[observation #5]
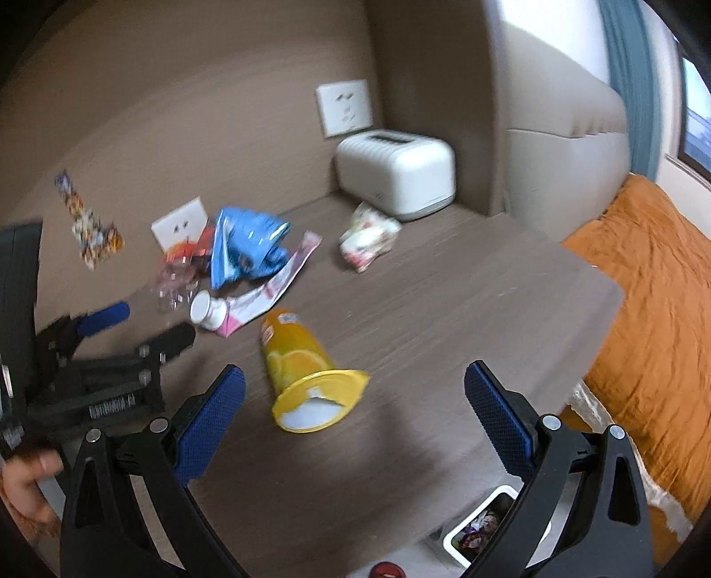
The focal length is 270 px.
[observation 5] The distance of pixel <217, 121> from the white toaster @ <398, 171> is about 25.5cm.
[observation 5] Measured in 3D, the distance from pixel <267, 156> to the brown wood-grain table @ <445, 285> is 30.6cm.
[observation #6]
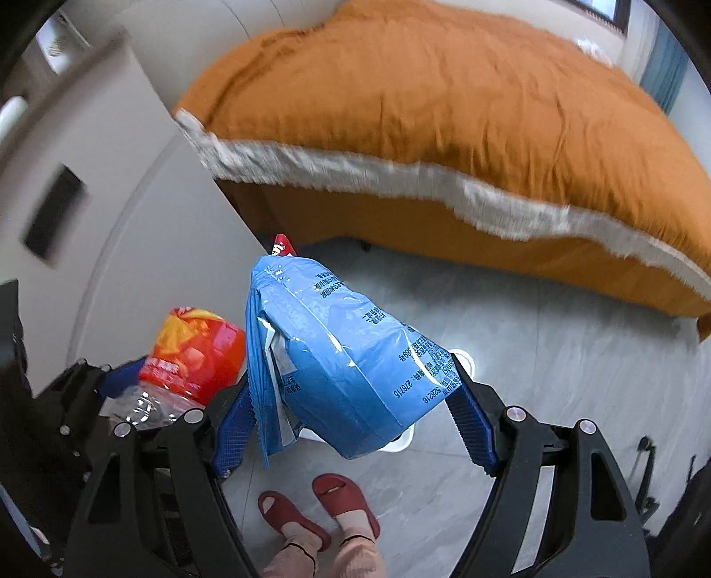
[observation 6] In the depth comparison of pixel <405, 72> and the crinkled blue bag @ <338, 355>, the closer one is the crinkled blue bag @ <338, 355>.
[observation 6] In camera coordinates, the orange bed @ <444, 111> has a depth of 34.6cm.
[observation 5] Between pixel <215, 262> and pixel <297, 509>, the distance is 23.7cm.
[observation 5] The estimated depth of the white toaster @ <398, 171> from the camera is 29.0cm.
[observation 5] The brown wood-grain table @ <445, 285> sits 25.2cm from the camera.
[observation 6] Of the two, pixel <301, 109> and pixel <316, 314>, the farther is pixel <301, 109>.
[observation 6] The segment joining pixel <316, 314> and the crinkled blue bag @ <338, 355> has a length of 1.6cm.
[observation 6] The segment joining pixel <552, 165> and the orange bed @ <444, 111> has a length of 19.7cm.
